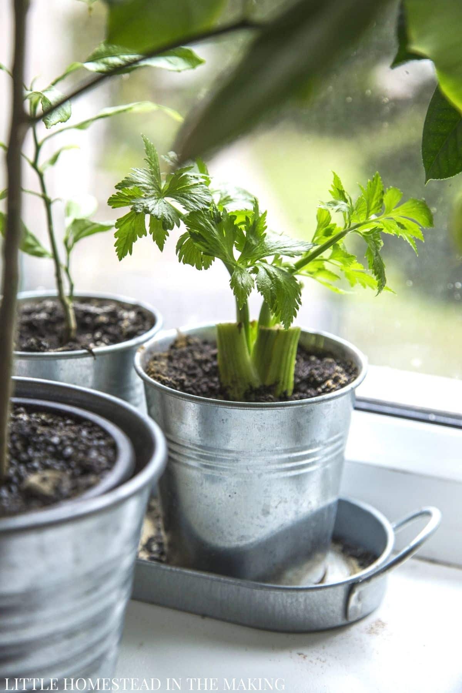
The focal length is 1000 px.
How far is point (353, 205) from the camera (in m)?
0.576
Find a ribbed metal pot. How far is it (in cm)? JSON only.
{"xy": [251, 471], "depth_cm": 56.7}
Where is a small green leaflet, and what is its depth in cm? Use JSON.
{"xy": [123, 109], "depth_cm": 61.9}
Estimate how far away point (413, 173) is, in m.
0.676
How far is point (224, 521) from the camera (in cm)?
58.4
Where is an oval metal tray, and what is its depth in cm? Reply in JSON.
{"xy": [292, 596], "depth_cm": 57.8}
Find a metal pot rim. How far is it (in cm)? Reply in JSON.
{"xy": [248, 404], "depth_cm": 54.7}
